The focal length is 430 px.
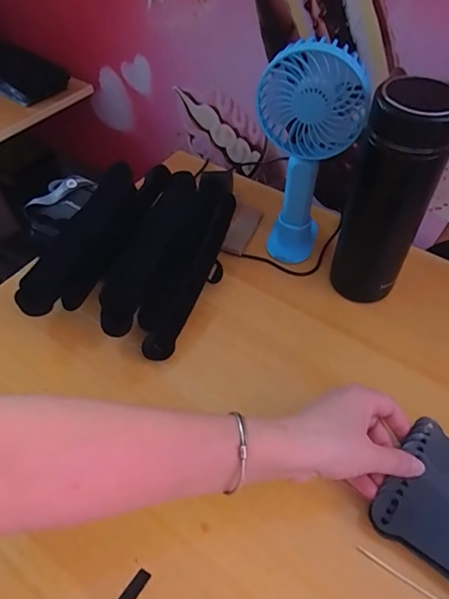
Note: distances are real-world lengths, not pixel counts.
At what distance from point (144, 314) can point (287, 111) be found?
246 millimetres

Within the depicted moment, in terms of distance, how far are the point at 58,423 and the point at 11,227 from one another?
1152 millimetres

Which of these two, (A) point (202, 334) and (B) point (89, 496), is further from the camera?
(A) point (202, 334)

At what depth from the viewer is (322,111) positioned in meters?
0.425

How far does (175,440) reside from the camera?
0.265 m

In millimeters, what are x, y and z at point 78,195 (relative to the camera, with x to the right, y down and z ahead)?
(-181, -128, 537)

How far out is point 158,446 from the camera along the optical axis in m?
0.262

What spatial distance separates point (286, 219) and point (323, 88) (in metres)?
0.150

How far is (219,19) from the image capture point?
21.97 inches

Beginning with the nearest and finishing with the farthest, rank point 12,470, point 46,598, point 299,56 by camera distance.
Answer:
1. point 12,470
2. point 46,598
3. point 299,56

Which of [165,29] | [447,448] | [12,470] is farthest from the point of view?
[165,29]

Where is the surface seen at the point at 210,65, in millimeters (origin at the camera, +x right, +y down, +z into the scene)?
(-19, -325, 603)

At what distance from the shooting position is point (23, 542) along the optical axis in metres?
0.330

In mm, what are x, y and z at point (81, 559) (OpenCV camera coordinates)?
(-107, 194, 324)

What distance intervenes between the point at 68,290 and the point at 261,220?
260 mm

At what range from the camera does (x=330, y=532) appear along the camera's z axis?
0.332 meters

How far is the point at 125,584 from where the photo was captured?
314 mm

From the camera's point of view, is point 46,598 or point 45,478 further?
point 46,598

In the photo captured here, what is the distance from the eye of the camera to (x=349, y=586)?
12.29 inches

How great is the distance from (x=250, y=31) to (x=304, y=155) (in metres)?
0.206

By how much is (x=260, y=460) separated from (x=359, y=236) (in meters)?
0.262

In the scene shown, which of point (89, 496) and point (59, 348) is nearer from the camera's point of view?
point (89, 496)

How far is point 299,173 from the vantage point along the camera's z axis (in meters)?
0.466
